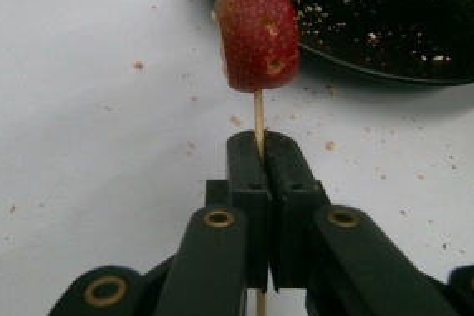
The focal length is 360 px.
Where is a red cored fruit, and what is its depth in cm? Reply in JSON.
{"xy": [252, 9], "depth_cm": 8.0}
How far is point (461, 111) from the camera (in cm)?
19.2
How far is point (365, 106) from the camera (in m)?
0.182
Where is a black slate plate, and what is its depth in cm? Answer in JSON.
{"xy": [410, 15], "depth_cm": 22.4}
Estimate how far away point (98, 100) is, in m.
0.157
